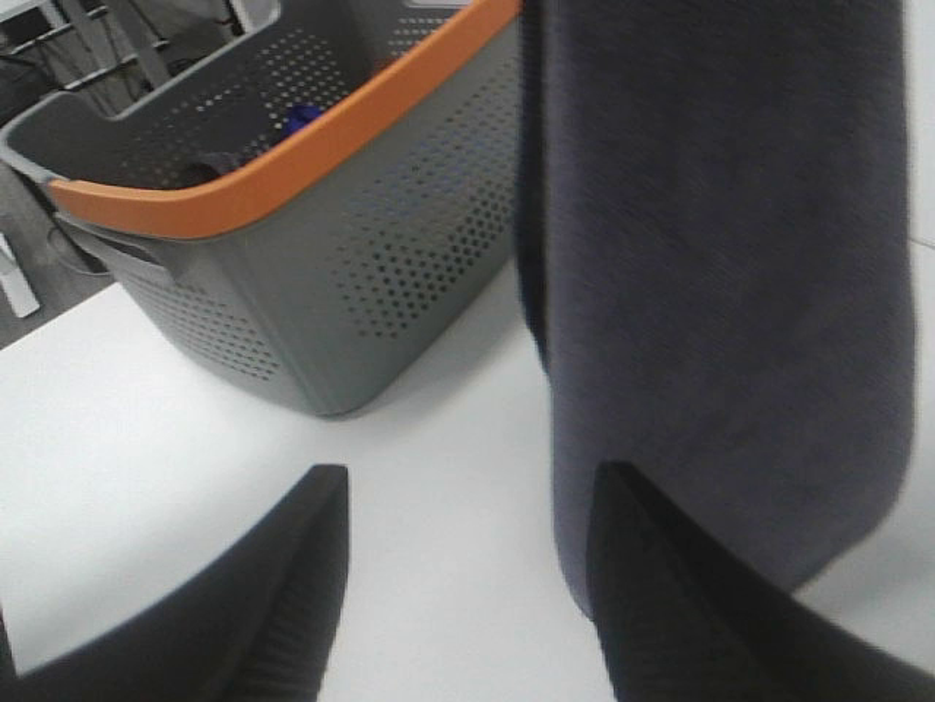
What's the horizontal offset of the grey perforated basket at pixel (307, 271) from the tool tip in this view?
left by 8.3 cm
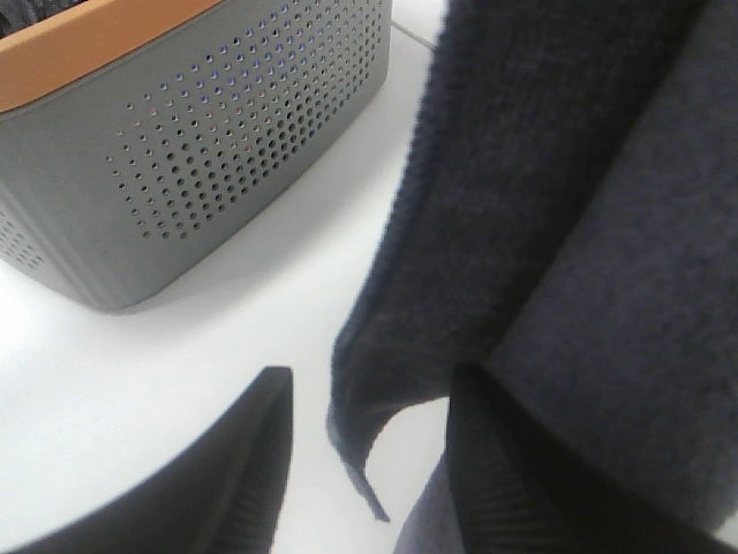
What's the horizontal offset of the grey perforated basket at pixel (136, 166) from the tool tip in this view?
left by 11.5 cm
